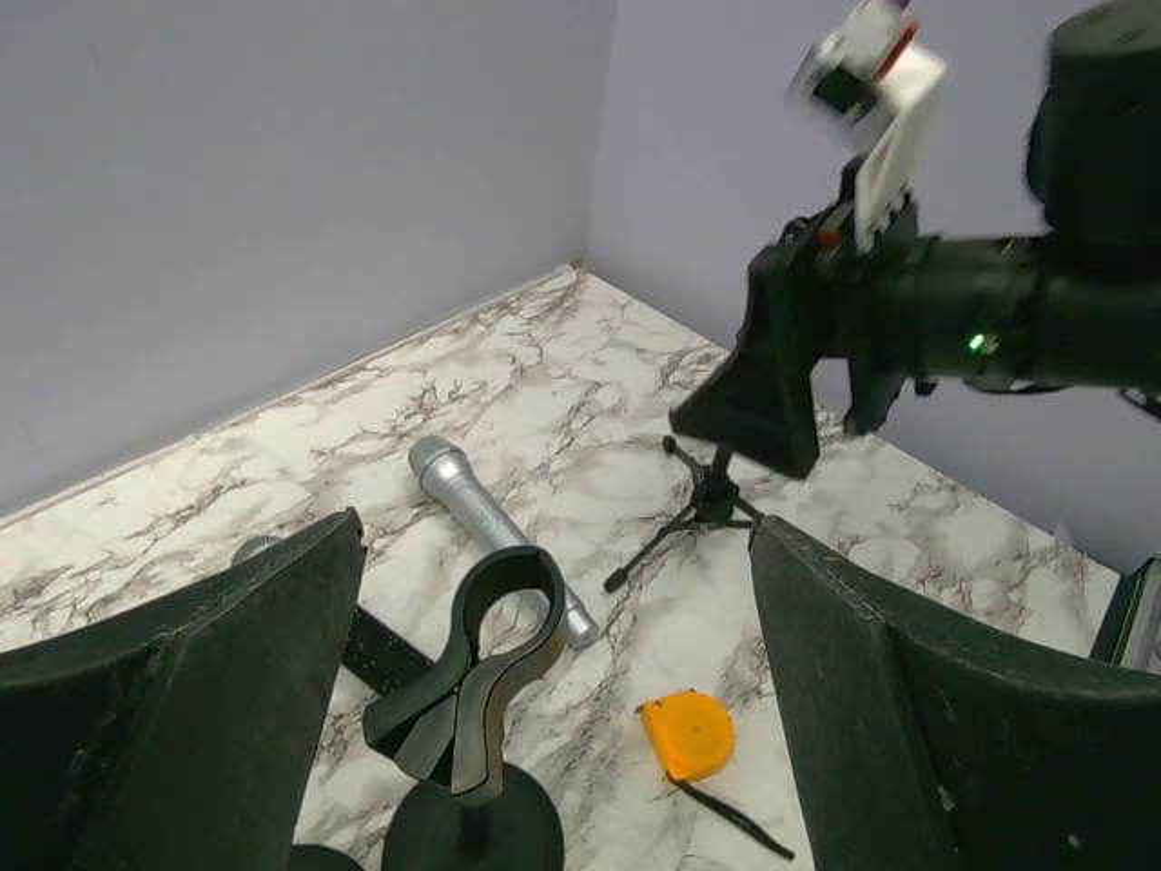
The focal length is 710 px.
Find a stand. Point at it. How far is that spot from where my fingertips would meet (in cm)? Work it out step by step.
Where the fingertips would meet: at (554, 534), depth ~ 14.9 cm
Stand: at (510, 833), depth ~ 43.1 cm
Ahead = object depth - fingertip depth = 43.1 - 14.9 = 28.2 cm
Right of the fingertips ~ -3.9 cm
Down from the fingertips ~ 21.9 cm
Straight-line distance = sqrt(ahead**2 + right**2 + down**2) = sqrt(28.2**2 + (-3.9)**2 + 21.9**2) = 35.9 cm
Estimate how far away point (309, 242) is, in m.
0.657
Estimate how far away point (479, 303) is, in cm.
88.0
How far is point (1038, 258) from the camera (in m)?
0.252
